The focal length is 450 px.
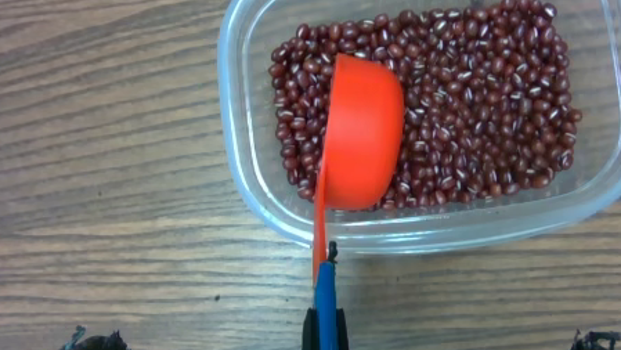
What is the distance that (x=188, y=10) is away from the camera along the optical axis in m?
0.260

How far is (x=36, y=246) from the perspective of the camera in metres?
0.264

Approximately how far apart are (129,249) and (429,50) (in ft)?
0.626

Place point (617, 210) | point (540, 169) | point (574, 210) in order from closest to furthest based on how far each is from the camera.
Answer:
point (574, 210)
point (540, 169)
point (617, 210)

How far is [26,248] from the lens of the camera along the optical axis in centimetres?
26.5

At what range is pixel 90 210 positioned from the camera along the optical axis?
10.27 inches

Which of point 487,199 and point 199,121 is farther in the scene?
point 199,121

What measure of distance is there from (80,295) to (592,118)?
273 millimetres

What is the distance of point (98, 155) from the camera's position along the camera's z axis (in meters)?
0.262

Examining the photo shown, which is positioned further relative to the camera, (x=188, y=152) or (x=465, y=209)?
(x=188, y=152)

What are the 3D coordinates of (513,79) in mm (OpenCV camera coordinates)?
(94, -44, 203)

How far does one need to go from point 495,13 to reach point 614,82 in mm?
63

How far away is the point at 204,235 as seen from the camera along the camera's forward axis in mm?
249

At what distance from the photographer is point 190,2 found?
0.855 ft

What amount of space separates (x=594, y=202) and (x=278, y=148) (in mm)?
132

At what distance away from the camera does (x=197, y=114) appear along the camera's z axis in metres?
0.255

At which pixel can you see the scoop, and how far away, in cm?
[363,130], 16.1 cm

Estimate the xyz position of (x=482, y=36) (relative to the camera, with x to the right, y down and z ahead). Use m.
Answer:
(0.080, -0.064, 0.206)
